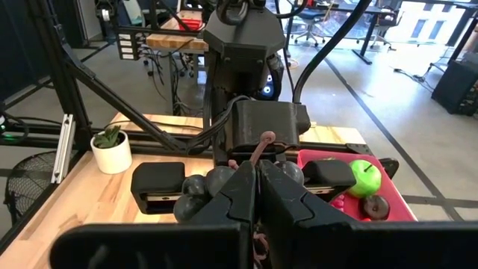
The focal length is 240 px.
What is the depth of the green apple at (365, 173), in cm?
52.5
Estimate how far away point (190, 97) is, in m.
2.606
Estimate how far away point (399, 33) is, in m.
4.549
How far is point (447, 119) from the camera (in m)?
2.667
